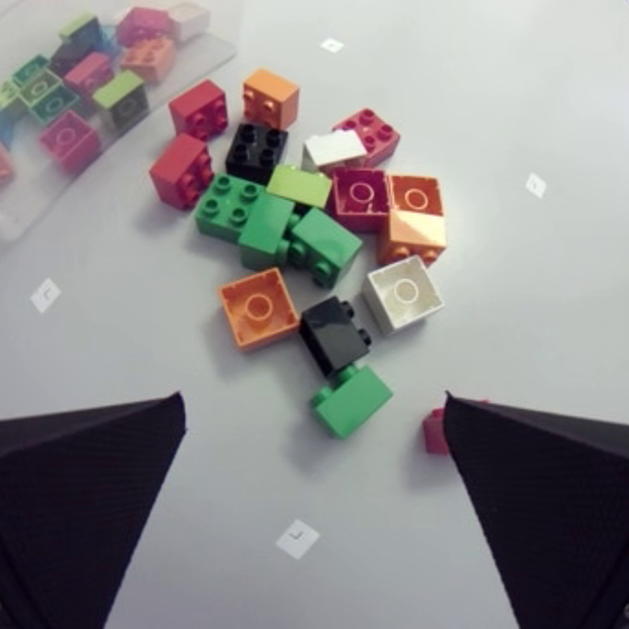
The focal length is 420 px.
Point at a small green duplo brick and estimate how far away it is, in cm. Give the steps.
Position in the image: (303, 186)
Edges: (270, 178), (328, 193)
Size in the image = sqrt((328 - 270)**2 + (193 - 178)**2) = 60 px
Real size ~ 3.2 cm
Depth = focal length * real size / size in the image = 420 * 3.2 / 60 = 22.4 cm
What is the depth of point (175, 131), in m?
0.245
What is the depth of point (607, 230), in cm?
26.7
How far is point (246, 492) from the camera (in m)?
0.193
